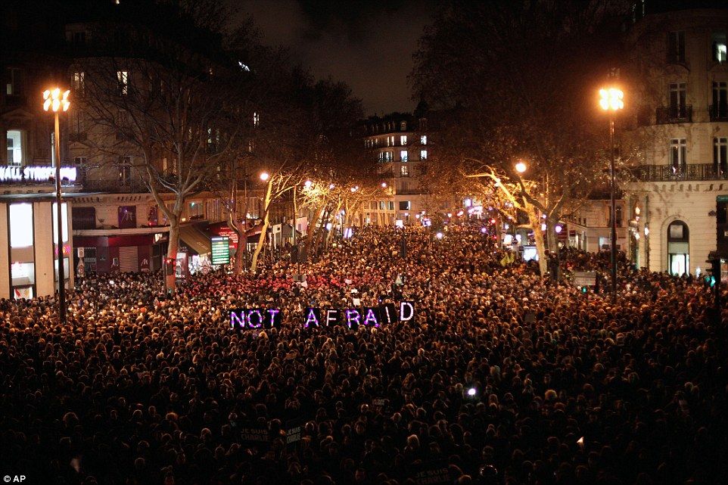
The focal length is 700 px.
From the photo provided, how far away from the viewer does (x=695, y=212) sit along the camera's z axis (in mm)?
36125

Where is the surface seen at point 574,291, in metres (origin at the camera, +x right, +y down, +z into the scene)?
(8.42, 1.97, 28.00)

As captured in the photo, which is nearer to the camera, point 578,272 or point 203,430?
point 203,430

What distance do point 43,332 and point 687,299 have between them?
62.9ft

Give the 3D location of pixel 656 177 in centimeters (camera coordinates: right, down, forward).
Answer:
(1545, -344, 3700)

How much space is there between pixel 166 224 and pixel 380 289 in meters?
23.3

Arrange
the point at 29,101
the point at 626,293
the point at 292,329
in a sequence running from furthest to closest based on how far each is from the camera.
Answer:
the point at 29,101, the point at 626,293, the point at 292,329

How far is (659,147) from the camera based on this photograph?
37062mm

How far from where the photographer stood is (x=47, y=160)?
3519 centimetres

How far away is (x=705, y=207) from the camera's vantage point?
3597 centimetres

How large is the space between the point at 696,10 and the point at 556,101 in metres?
8.78

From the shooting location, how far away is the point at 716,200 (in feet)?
118

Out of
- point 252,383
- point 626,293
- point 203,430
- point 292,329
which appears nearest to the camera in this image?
point 203,430

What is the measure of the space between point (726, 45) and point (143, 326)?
32028 mm

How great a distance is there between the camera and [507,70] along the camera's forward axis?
34531 millimetres

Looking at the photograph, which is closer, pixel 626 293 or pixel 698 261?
pixel 626 293

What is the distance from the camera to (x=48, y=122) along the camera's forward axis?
3516cm

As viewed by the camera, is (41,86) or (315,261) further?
(315,261)

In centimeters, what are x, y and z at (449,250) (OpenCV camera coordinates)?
(635, 56, 5225)

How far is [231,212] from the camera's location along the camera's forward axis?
41031 mm

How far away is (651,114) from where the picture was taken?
37469 millimetres

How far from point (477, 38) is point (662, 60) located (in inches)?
410

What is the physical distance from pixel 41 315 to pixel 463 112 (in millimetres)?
25424
